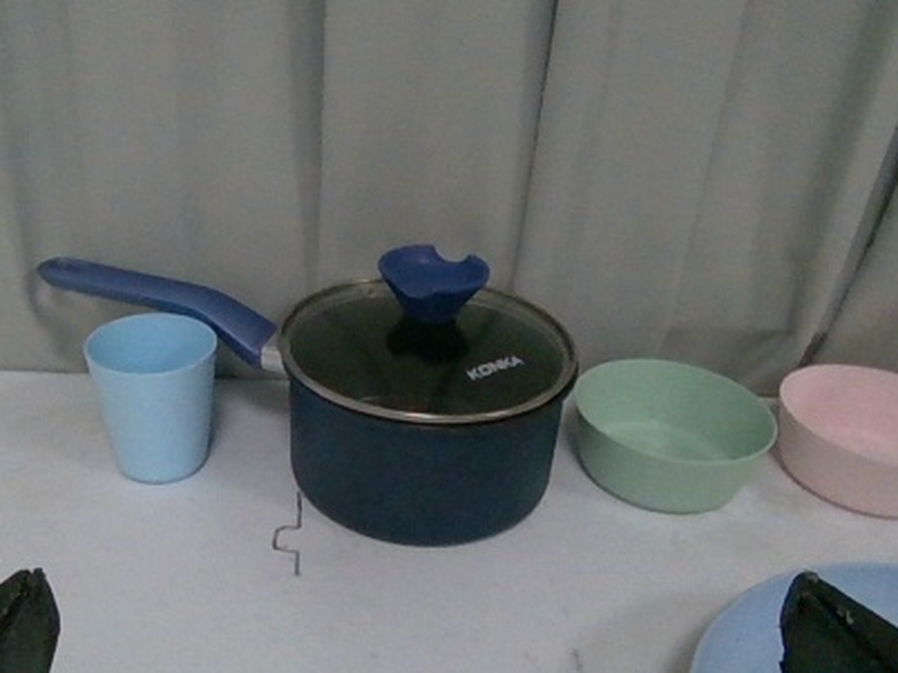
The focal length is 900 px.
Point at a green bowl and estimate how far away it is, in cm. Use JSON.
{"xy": [673, 434], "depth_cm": 59.3}
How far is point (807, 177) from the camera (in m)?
0.548
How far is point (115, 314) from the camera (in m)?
0.608
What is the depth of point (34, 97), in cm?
52.5
